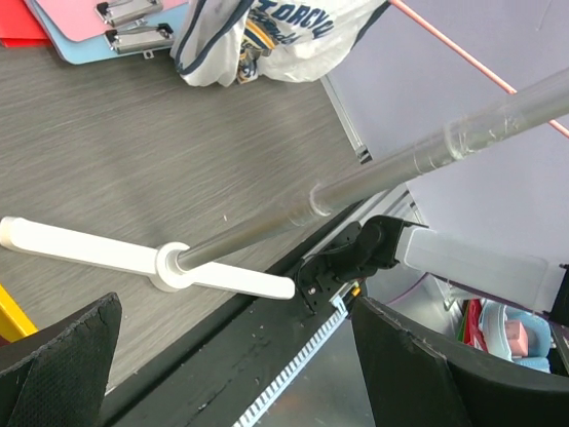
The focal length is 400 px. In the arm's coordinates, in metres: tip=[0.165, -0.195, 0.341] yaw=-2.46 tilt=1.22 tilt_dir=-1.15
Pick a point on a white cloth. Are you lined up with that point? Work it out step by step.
White cloth: at (291, 41)
Going straight down, the gripper lands at: (55, 334)
Offset right in the picture ≈ 0.200 m
Offset up in the picture ≈ 0.351 m
Picture right, in the arm's axes = (cos(yaw), sin(yaw)) = (cos(-2.46), sin(-2.46)) = (-0.777, -0.630)
Picture up, in the arm's axes = (-sin(yaw), cos(yaw)) = (0.630, -0.777)
Move = offset right × picture right + offset up × picture up = 0.200 × (-0.777, -0.630) + 0.351 × (0.630, -0.777) = (0.066, -0.399) m
Target = tip + move = (0.165, -0.195) + (0.066, -0.399) = (0.231, -0.594) m
Length of the move = √(0.066² + (-0.399)²) = 0.404 m
Lined up (within 0.02 m)? 0.404 ≥ 0.02, so no
